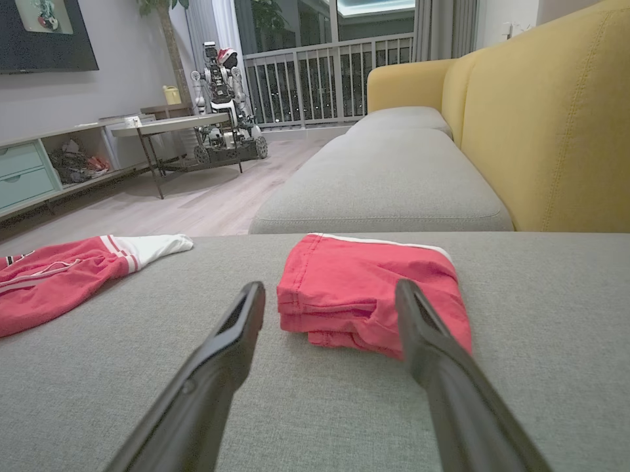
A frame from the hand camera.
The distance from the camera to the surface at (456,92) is 5.6 feet.
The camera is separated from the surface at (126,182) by 9.4 feet.
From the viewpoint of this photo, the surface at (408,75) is 8.7 feet away.
